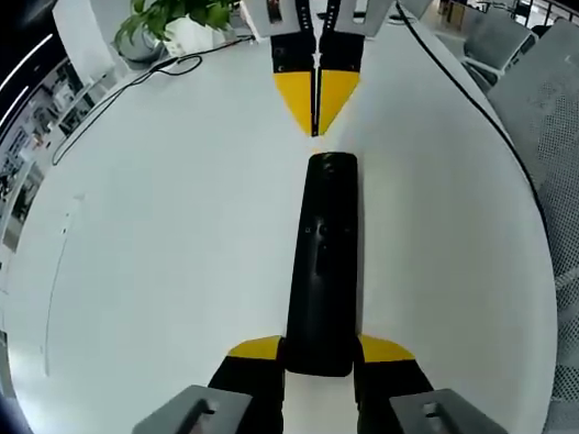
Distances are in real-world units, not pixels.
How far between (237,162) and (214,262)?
9.4 centimetres

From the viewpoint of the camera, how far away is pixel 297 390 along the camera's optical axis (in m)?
0.110

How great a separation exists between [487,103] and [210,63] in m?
0.494

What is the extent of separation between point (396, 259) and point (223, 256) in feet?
0.391

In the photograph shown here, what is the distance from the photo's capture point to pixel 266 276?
0.491 feet

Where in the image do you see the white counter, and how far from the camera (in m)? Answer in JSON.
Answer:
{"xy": [157, 246], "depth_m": 0.179}

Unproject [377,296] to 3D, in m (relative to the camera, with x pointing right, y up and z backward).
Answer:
(0.053, -0.049, -0.129)

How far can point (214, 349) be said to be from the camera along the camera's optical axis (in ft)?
0.429

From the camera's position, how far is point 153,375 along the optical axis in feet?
0.411

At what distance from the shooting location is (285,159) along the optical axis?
0.646 ft

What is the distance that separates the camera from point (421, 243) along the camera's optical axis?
139mm

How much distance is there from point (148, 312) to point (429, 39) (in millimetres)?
653

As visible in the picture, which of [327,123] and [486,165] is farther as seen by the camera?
[486,165]

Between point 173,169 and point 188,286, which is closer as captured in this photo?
point 188,286

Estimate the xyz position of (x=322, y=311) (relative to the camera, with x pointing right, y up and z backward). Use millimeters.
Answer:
(17, -51, -118)

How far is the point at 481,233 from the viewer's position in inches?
5.12

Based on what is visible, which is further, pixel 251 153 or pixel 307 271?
pixel 251 153

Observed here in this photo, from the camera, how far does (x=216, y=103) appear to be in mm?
274

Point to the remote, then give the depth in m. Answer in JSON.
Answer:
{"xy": [323, 258], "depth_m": 0.131}
